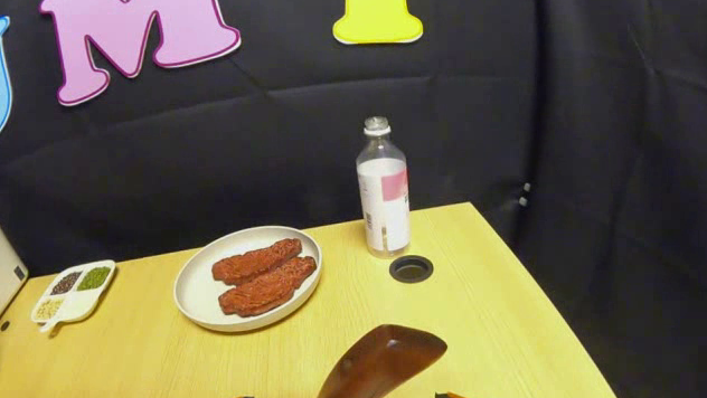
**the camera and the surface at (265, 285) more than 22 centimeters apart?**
yep

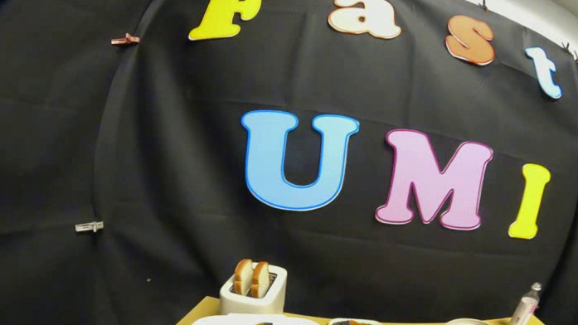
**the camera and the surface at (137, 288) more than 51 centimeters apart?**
yep

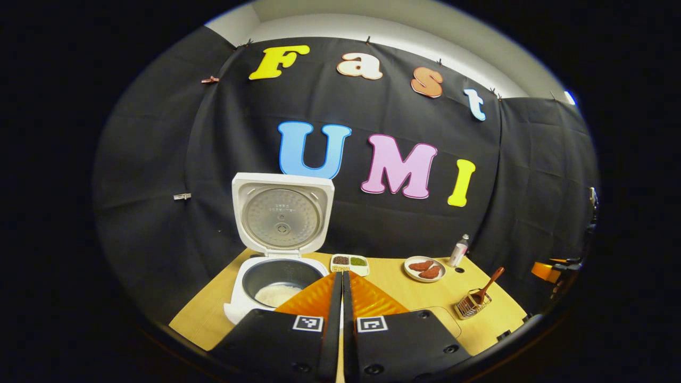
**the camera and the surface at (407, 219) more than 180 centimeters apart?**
nope

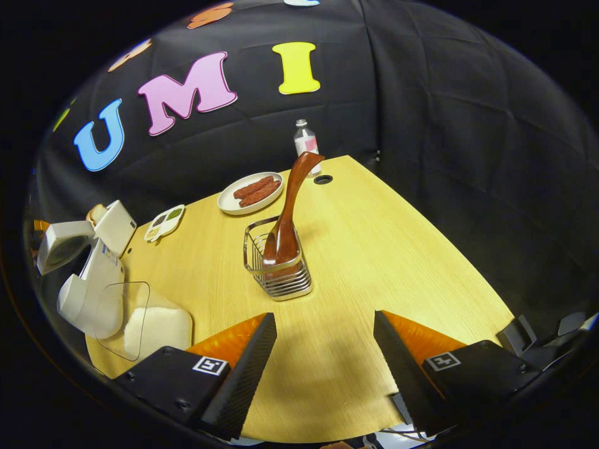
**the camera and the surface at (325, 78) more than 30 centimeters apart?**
yep

